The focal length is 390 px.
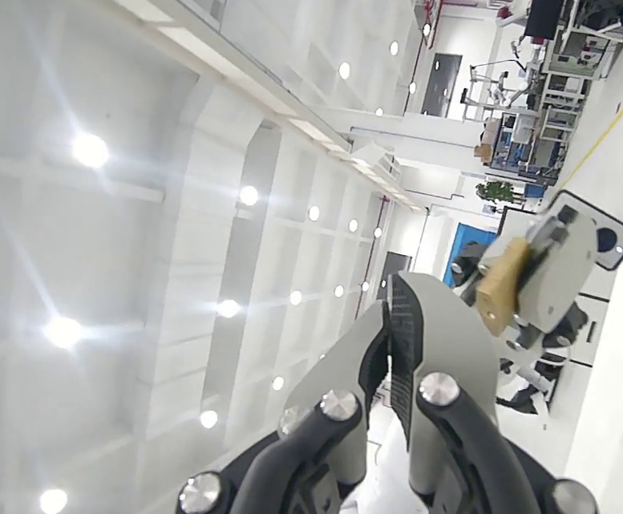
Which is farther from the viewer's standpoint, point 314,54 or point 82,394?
point 314,54

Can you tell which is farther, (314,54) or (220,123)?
(314,54)

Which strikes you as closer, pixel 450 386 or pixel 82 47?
pixel 450 386

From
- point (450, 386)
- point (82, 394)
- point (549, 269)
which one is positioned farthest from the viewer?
point (82, 394)

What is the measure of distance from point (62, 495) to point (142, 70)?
4062 millimetres

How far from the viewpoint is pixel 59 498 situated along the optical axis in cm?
362.1

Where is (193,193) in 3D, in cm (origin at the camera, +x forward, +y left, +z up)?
(424.6, 118.8, 66.0)

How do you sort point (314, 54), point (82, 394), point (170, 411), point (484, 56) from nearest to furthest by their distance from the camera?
point (82, 394) → point (170, 411) → point (314, 54) → point (484, 56)

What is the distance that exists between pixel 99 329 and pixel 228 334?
178.8cm

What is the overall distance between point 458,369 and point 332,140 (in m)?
5.92

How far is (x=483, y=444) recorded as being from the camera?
75mm

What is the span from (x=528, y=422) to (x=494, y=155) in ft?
13.03

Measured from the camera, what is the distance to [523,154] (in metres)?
5.74

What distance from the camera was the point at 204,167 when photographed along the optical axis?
14.098 ft

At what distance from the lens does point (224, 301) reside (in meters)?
5.25

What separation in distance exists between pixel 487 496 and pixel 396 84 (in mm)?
7914

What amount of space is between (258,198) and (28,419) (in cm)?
336.4

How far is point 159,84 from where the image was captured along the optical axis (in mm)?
3984

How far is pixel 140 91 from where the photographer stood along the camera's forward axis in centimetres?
384.7

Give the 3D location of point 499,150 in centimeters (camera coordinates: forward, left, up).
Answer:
(571.5, -289.6, 166.7)

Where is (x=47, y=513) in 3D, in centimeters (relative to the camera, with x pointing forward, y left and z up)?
(359.6, 252.5, -241.5)

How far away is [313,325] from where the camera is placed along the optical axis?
711.6 centimetres

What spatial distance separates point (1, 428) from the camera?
324.7 cm
